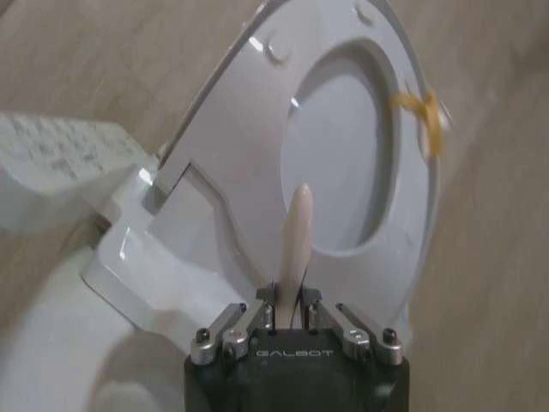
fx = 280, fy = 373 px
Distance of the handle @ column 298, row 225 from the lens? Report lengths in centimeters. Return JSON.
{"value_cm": 18.0}
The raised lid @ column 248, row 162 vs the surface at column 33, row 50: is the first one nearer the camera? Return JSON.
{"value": true}
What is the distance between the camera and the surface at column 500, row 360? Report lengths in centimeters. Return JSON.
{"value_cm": 55.9}
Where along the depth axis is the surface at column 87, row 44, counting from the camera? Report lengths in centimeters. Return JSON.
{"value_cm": 58.8}
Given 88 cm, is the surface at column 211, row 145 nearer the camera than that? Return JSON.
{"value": true}
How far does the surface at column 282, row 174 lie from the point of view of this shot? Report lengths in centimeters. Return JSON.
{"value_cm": 37.7}
